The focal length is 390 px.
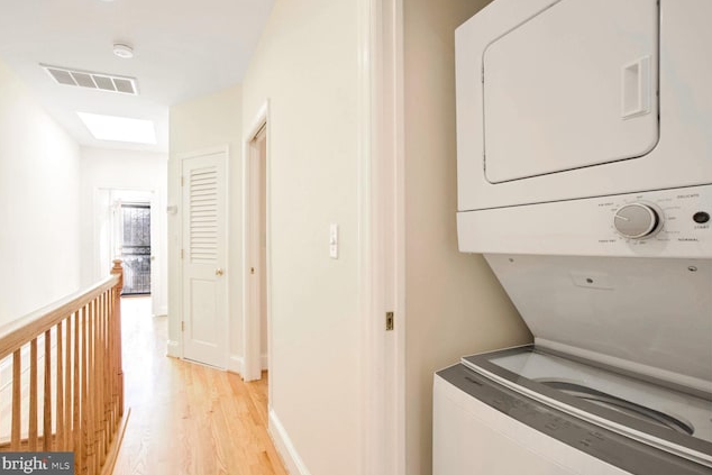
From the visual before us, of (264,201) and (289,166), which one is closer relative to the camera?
(289,166)

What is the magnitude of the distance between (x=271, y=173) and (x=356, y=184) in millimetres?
1203

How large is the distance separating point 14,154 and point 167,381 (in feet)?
7.93

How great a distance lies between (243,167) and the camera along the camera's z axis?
10.7 ft

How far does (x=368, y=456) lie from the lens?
1141mm

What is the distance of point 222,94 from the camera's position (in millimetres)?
3617

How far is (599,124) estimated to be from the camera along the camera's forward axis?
2.49ft

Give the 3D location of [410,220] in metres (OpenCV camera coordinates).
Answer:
(0.17, -0.05, 1.19)

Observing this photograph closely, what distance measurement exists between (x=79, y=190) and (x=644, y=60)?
6607 millimetres

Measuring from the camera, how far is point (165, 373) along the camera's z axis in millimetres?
3390

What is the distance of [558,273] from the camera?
3.17ft

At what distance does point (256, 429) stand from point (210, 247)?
5.89 ft

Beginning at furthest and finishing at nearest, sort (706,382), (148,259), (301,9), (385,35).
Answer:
(148,259)
(301,9)
(385,35)
(706,382)

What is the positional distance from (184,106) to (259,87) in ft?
5.05

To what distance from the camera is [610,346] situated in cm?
100

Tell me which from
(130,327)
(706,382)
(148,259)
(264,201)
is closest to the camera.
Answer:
(706,382)

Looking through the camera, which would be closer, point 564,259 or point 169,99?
point 564,259

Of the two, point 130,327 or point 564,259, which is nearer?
point 564,259

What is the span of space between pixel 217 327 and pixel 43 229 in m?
2.34

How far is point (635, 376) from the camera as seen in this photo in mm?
980

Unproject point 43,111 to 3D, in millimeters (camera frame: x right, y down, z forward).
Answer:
(-3261, -1311, 4019)

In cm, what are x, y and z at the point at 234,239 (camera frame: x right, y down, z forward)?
(-110, 2, 349)

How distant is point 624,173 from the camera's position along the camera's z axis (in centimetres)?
72
